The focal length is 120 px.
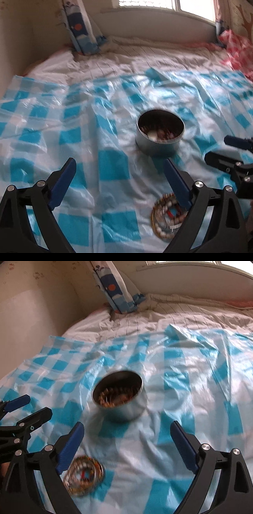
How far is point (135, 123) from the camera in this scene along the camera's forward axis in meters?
0.29

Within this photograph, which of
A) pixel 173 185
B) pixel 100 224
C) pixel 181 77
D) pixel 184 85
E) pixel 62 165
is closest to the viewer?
pixel 173 185

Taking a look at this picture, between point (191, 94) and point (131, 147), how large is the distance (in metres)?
0.30

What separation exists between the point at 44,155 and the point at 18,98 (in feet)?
0.90

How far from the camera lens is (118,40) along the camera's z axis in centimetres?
79.8

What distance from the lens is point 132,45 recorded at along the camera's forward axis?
80.7 centimetres

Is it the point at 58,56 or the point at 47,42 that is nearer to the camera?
the point at 58,56

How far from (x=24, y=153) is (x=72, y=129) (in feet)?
0.46

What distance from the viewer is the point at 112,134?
0.822ft

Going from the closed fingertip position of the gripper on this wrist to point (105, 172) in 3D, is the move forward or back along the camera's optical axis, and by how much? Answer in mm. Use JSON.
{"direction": "forward", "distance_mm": 57}

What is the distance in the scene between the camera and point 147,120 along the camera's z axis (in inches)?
10.35

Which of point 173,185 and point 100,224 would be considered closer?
point 173,185

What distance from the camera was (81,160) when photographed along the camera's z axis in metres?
0.22

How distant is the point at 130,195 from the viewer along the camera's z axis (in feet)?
0.57

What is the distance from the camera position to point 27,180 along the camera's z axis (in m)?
0.15

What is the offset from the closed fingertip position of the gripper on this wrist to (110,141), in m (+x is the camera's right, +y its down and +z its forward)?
(-0.022, -0.008, 0.092)

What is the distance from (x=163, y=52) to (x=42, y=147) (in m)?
0.84

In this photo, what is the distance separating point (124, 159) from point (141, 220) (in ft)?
0.36

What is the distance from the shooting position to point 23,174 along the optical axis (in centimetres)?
15.0

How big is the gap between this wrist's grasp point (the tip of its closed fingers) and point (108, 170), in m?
0.07

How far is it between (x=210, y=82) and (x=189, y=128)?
0.36 m

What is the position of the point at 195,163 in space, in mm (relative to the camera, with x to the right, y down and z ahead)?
(136, 71, 200)

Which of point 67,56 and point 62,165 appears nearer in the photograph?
point 62,165

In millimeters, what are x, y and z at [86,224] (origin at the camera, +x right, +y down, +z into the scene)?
(-58, 151, 130)

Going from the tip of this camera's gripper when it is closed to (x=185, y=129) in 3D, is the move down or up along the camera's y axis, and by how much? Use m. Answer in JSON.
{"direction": "up", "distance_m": 0.029}

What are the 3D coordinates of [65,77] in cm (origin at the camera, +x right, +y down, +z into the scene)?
(-30.7, -24.8, 51.4)

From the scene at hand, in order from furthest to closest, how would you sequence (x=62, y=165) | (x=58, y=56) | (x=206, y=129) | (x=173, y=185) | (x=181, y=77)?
(x=58, y=56)
(x=181, y=77)
(x=206, y=129)
(x=62, y=165)
(x=173, y=185)
